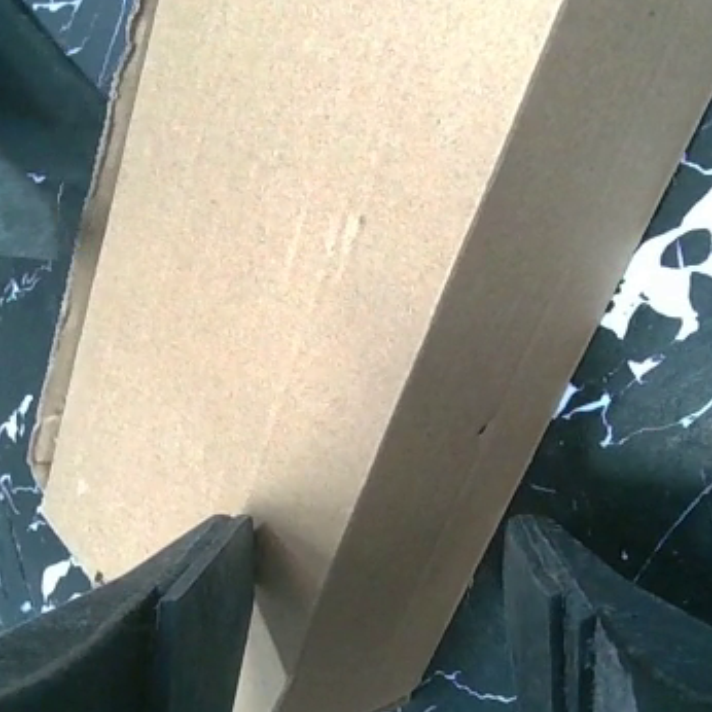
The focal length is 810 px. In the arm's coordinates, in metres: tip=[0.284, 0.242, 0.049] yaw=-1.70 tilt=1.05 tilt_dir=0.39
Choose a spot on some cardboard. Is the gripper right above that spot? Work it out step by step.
Cardboard: pixel (385, 173)
Where the gripper would land: (377, 530)
Offset right in the picture ≈ 0.017 m
Offset up in the picture ≈ 0.059 m
Picture right, in the arm's axes = (cos(yaw), sin(yaw)) = (cos(-1.70), sin(-1.70)) = (-0.129, -0.992)
Picture up, in the arm's axes = (-sin(yaw), cos(yaw)) = (0.992, -0.129)
Move = offset right * picture right + offset up * picture up = 0.017 * (-0.129, -0.992) + 0.059 * (0.992, -0.129) = (0.056, -0.024) m
Goal = tip + move = (0.284, 0.242) + (0.056, -0.024) = (0.340, 0.218) m
Length of the move = sqrt(0.056^2 + (-0.024)^2) = 0.061 m
Lined up (within 0.02 m)? 0.061 >= 0.02, so no
